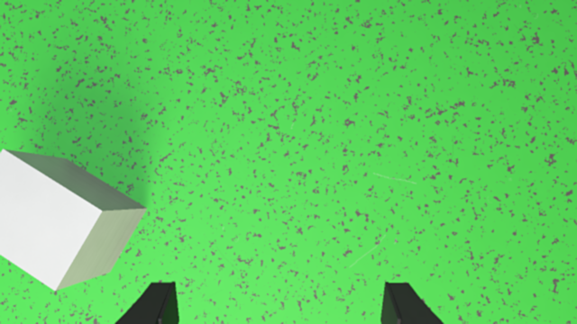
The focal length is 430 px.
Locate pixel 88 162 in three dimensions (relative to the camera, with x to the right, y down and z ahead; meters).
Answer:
(-0.156, 0.000, 0.338)

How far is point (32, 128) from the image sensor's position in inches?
13.59

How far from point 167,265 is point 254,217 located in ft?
0.249

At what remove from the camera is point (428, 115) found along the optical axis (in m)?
0.317

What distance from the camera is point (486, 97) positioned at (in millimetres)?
314

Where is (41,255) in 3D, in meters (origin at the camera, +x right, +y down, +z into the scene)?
(-0.153, 0.058, 0.266)

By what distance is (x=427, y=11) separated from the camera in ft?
1.060

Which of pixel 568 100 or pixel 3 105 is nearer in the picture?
pixel 568 100

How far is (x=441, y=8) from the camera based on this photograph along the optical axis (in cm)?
32.2

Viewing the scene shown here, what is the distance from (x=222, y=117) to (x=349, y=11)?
12.6 cm

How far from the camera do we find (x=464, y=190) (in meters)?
0.310

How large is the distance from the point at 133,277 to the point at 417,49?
274mm

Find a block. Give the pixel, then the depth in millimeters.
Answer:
(61, 219), 267 millimeters

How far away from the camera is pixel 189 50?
0.338 metres

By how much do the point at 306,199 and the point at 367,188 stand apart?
0.148 feet

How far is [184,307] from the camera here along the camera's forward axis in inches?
12.67
